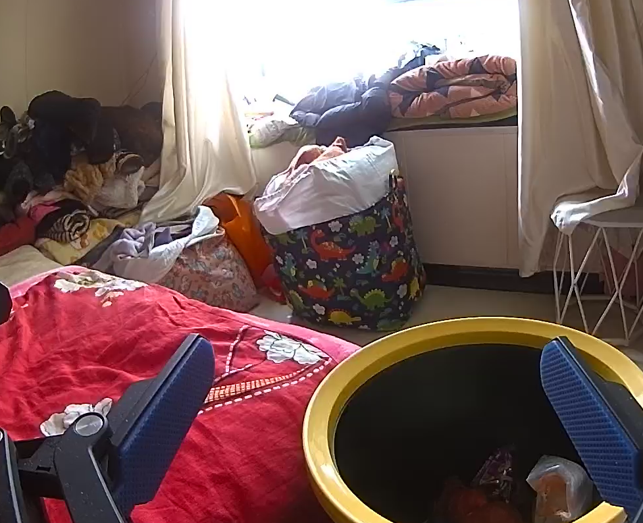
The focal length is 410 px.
- Using depth, how far is pixel (52,207) from pixel (494,16)?
- Around 237 centimeters, point to point.
- Based on this photo, what's the distance between pixel (324,394) and the dinosaur-print basket seen at (355,270)? (Use missing if it's out of view.)
- Close to 98 centimeters.
- From the camera, how far is pixel (62,215)?
- About 157 centimeters.
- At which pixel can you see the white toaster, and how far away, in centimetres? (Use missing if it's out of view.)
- missing
